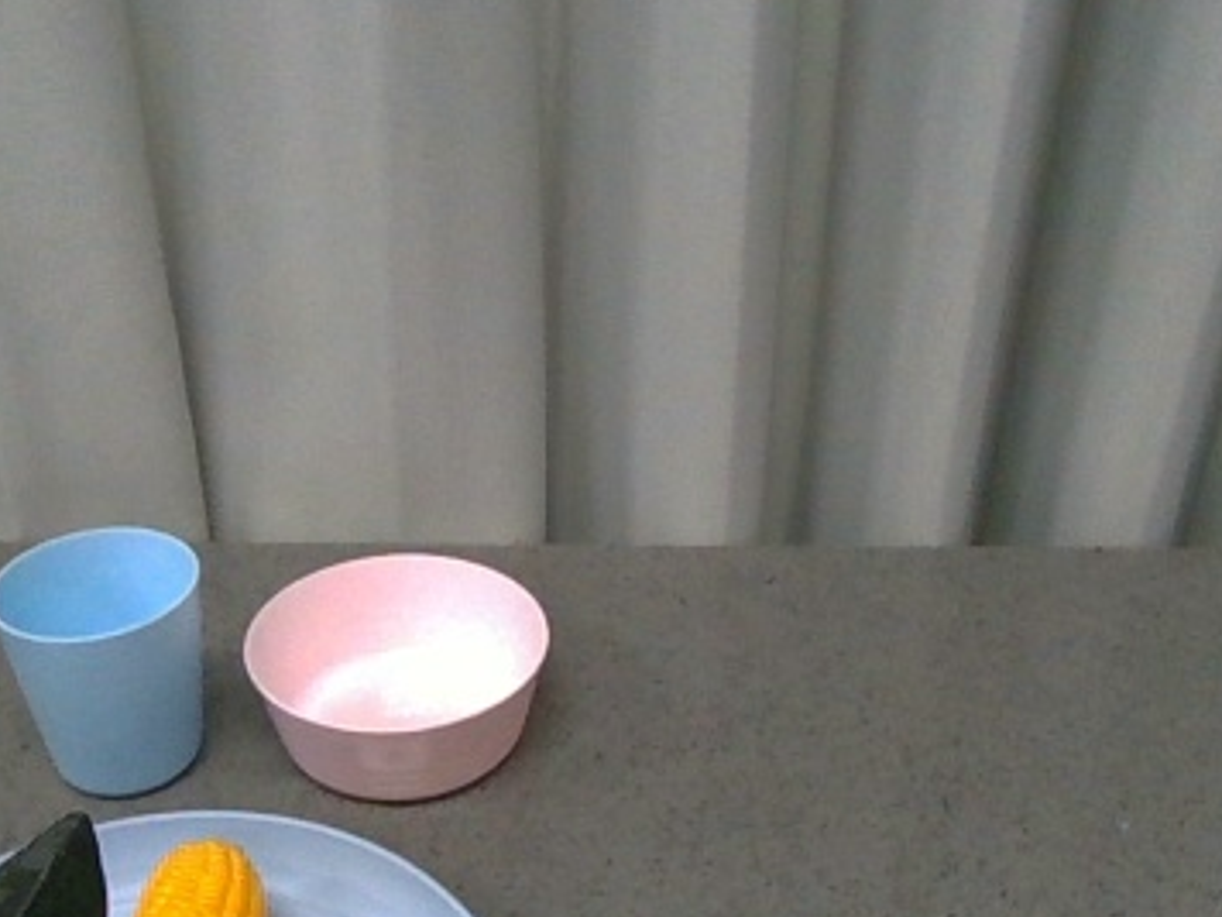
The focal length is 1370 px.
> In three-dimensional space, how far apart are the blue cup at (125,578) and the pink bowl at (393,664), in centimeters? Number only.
11.9
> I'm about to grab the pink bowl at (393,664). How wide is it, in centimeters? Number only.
11.3
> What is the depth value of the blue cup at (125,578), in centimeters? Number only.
54.3
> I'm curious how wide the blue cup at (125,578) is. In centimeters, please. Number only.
6.7
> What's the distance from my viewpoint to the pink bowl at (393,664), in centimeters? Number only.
59.1
